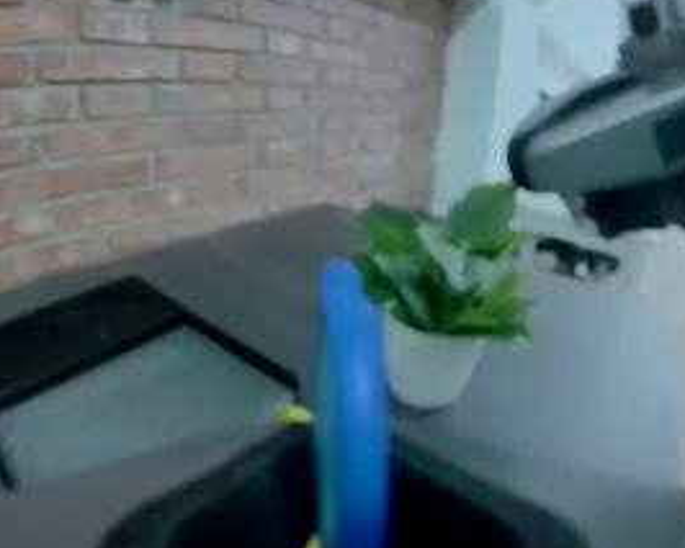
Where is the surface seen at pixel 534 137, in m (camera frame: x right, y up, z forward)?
(0.077, 0.053, 0.140)

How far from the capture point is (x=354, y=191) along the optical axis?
1.116 metres

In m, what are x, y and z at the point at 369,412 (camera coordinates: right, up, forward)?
(0.005, -0.026, 0.070)

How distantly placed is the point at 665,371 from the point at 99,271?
0.858 m

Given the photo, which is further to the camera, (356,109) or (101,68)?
(356,109)

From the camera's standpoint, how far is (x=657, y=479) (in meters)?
0.284

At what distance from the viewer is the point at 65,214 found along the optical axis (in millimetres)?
550

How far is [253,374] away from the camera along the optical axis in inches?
12.72

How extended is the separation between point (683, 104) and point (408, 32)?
3.840 ft

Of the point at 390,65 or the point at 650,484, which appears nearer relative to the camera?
the point at 650,484

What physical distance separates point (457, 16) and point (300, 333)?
4.350 ft

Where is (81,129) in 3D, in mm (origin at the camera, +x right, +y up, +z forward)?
(-420, 224, 521)

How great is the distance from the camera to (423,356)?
33.7 centimetres

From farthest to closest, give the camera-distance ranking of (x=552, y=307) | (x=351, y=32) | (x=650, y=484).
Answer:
1. (x=351, y=32)
2. (x=552, y=307)
3. (x=650, y=484)

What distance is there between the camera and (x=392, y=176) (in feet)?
4.104

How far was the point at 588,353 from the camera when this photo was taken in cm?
46.3

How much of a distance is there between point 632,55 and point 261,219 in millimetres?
789

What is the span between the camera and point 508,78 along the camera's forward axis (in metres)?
1.260

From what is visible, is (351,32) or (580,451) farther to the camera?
(351,32)

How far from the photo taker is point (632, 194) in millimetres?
174

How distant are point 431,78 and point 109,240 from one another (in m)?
1.146

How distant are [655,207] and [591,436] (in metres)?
0.267

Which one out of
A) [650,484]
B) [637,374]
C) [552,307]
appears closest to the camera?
[650,484]
